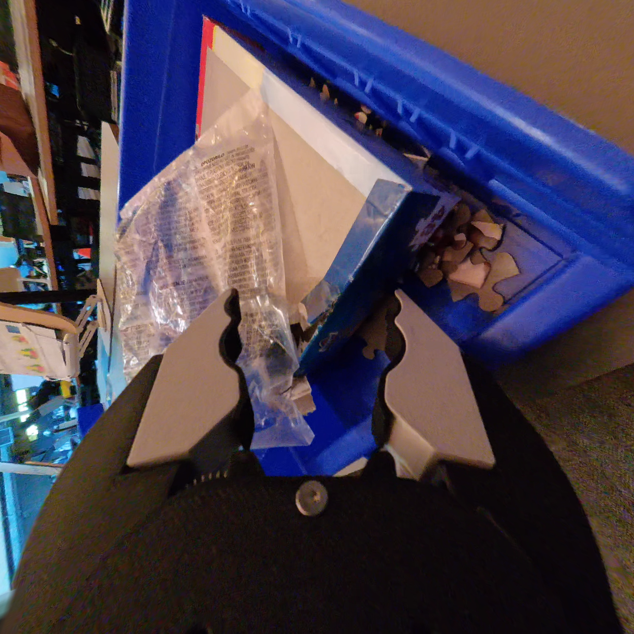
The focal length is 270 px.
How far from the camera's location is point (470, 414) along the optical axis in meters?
0.071

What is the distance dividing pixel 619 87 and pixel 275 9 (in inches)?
5.34

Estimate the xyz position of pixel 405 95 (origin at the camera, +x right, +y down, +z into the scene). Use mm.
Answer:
(26, -65, 77)

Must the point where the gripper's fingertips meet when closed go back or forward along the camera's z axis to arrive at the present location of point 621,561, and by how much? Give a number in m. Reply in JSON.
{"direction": "forward", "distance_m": 0.484}

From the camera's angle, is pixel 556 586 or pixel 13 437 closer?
pixel 556 586

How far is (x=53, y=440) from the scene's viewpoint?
407.5 cm

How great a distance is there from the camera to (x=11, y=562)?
13.067 feet

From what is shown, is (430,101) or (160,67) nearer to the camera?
(430,101)

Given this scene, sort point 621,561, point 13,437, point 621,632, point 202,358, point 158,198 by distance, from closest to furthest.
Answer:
point 621,632, point 202,358, point 158,198, point 621,561, point 13,437

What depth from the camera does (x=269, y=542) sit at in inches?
1.76

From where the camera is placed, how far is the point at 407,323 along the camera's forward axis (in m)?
0.106

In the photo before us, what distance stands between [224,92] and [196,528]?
0.227m

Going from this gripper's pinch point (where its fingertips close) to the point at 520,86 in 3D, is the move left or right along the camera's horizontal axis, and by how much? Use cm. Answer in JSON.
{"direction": "right", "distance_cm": 9.4}

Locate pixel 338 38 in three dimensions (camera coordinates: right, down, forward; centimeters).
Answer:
(0.6, -8.2, 7.8)

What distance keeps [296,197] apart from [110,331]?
89.8cm

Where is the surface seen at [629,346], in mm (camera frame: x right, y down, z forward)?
(130, 12, 111)

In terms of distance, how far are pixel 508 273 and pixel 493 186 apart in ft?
0.190

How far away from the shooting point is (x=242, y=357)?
0.482 ft

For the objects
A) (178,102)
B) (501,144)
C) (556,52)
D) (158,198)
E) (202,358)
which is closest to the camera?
(501,144)

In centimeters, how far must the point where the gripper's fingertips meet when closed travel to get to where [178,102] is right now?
20.1

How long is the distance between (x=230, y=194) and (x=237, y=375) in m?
0.118

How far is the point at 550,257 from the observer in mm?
123

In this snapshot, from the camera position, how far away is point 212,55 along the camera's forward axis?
17.6cm

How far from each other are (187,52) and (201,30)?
1.7cm

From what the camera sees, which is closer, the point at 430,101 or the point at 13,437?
the point at 430,101

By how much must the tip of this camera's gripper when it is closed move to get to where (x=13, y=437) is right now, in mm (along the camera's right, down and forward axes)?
(-4407, 1755, 3704)

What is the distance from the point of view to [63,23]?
3.547 ft
